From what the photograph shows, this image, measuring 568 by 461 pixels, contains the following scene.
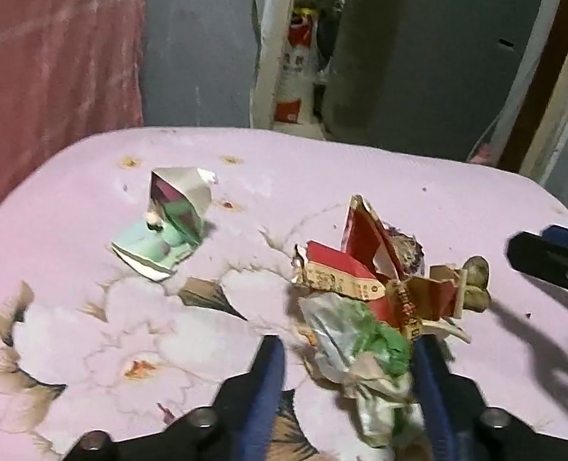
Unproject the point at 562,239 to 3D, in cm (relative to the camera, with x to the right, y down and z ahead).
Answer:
(14.5, 0.3, 15.9)

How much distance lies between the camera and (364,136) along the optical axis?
114.7 cm

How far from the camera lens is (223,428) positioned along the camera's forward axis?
75 mm

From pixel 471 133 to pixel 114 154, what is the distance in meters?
1.212

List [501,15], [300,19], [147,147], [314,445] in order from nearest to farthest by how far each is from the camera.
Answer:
[314,445]
[147,147]
[501,15]
[300,19]

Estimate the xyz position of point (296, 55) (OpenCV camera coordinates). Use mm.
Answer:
(31, -721, 1438)

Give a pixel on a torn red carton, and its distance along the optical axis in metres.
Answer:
(361,259), 0.158 metres

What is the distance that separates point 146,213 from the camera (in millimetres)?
193

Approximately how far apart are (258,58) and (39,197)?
0.517 metres

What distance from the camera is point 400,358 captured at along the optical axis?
11.1 cm

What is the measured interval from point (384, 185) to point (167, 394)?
203 mm

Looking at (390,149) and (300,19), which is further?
(300,19)

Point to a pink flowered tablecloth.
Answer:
[34, 450]

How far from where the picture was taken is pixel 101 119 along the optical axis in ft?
1.346

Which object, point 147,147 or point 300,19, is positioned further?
point 300,19

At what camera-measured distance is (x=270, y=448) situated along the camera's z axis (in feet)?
0.340

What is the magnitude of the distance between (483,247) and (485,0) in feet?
3.469

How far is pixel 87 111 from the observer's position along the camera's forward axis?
1.196ft

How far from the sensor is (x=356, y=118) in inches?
47.42
